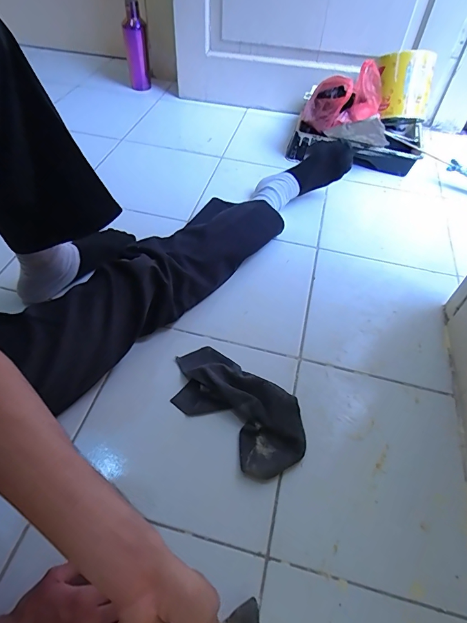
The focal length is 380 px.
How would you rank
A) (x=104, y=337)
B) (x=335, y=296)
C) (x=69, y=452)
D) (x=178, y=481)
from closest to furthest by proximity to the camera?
(x=69, y=452) → (x=178, y=481) → (x=104, y=337) → (x=335, y=296)

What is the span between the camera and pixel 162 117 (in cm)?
122.2

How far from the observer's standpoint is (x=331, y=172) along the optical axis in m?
0.909

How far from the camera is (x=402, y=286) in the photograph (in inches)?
31.10

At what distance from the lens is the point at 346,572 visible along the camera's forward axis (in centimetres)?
46.9

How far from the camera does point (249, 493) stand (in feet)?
1.713

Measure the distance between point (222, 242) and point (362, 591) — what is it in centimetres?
57.8

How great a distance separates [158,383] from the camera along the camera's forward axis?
0.617 meters

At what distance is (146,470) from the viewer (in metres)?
0.533

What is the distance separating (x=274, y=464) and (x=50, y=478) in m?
0.317

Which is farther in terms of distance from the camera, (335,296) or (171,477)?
(335,296)

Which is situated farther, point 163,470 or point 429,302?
point 429,302

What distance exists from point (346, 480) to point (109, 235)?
64.0cm

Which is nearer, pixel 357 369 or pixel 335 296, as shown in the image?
pixel 357 369

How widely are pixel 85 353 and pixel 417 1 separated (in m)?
1.330

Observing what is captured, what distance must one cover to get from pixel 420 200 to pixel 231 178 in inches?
19.24

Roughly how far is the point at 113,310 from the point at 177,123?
0.840 metres

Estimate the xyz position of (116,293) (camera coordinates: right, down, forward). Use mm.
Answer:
(-181, -28, 591)

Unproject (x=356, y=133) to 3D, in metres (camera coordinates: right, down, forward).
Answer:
(0.305, -0.441, 0.951)

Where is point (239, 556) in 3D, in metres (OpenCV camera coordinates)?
(0.007, 0.302, 0.476)

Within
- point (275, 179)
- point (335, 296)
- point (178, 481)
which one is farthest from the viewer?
point (275, 179)

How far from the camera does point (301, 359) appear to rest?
0.662m

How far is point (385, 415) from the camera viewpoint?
1.981 feet
